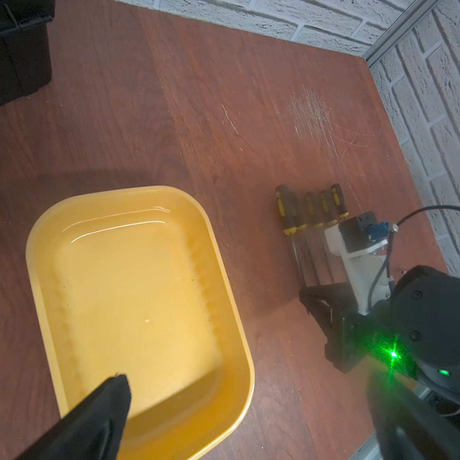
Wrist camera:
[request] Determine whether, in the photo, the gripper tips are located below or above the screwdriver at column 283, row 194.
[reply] below
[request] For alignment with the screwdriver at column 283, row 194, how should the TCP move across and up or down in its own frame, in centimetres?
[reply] 5.6 right and 5.0 down
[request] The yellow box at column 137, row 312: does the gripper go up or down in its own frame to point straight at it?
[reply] down
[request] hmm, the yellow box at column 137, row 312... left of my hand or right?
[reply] left
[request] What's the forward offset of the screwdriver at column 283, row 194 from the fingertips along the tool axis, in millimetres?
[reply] 363
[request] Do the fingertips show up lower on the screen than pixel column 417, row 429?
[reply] no
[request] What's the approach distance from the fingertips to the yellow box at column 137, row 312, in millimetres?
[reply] 166
